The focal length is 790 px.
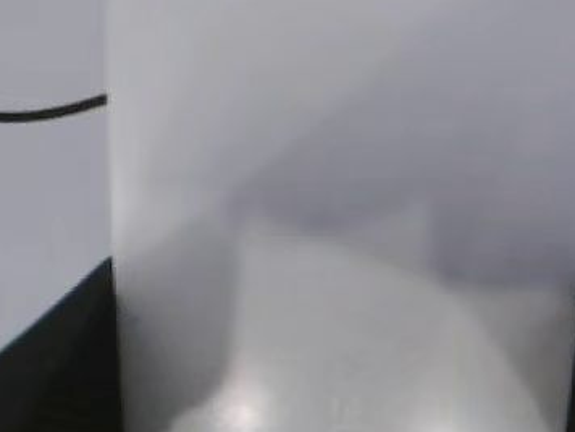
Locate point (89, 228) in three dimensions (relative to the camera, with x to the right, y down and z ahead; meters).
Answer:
(-0.040, 0.002, 0.168)

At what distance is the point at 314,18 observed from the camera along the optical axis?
9.7 centimetres

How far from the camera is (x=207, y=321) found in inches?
4.25

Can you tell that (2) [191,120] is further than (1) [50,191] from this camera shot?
No

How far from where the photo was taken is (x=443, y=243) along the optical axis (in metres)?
0.103

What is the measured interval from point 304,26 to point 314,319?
1.51 inches

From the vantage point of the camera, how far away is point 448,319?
0.348ft

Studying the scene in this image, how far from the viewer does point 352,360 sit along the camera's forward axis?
10.8 cm

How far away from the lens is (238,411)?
111 millimetres

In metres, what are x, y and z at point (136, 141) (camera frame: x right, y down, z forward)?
(-0.019, -0.010, 0.102)

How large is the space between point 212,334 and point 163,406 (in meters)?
0.012

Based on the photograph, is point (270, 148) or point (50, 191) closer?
point (270, 148)

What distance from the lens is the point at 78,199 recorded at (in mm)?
165

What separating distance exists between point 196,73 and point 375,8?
0.024 m

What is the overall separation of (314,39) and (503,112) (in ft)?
0.085

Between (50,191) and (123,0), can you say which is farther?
(50,191)

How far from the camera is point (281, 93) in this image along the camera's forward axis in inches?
3.92

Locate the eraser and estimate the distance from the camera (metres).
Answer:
(349,216), 0.103 metres
